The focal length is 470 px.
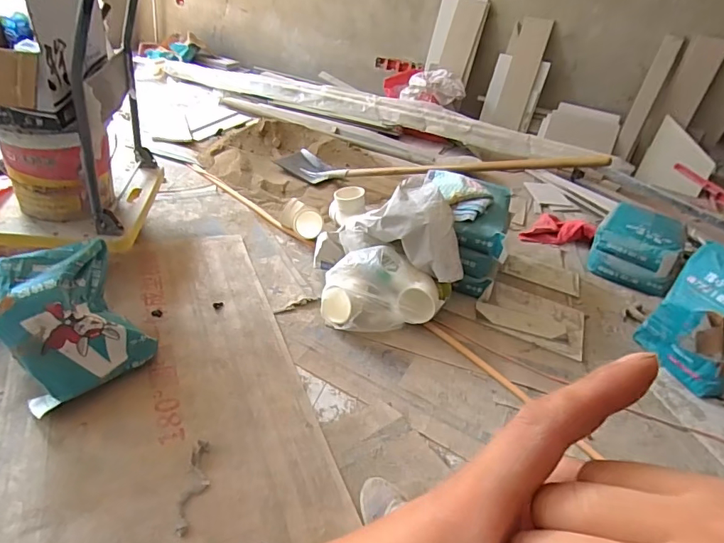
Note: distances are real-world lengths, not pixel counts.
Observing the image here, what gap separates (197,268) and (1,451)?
0.759m

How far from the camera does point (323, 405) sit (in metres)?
1.202

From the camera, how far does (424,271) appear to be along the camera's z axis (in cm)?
148.7

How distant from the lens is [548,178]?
100.16 inches

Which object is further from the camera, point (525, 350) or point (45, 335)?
point (525, 350)

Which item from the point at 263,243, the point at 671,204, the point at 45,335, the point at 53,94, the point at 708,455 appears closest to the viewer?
the point at 45,335

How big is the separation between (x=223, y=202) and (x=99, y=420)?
3.534ft

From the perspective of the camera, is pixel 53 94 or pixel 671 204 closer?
pixel 53 94

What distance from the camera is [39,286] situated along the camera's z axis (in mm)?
977

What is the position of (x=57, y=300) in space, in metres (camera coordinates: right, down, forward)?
(-0.676, 0.065, 0.983)

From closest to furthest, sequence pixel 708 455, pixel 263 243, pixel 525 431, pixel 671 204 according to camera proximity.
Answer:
pixel 525 431
pixel 708 455
pixel 263 243
pixel 671 204

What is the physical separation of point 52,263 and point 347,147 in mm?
1688

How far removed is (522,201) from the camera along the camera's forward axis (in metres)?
2.373

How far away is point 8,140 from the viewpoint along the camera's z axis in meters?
1.163

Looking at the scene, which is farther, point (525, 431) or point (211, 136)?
point (211, 136)

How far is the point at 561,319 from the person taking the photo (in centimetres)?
163.0

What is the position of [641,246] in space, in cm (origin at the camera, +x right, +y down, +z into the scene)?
(102.4, -9.3, 180.6)

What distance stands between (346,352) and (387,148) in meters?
1.559

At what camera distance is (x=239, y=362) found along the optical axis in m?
1.268

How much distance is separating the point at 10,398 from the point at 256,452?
60.2 cm

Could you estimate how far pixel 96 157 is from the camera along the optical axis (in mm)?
1229

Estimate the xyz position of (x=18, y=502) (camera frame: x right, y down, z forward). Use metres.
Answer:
(-0.691, 0.464, 0.885)

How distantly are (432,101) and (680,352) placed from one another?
6.203 ft
